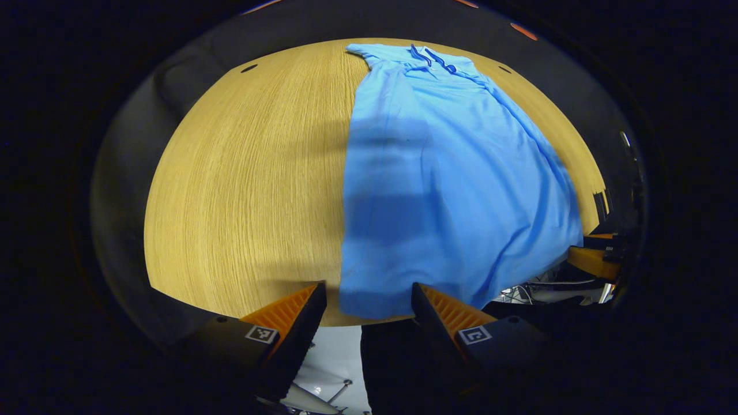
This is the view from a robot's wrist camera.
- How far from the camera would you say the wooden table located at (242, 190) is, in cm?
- 17.2 centimetres
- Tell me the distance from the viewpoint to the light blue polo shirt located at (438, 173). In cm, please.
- 16.3 centimetres
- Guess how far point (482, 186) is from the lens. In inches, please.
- 6.3 inches
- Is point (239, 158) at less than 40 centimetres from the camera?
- yes
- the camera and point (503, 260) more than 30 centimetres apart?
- no
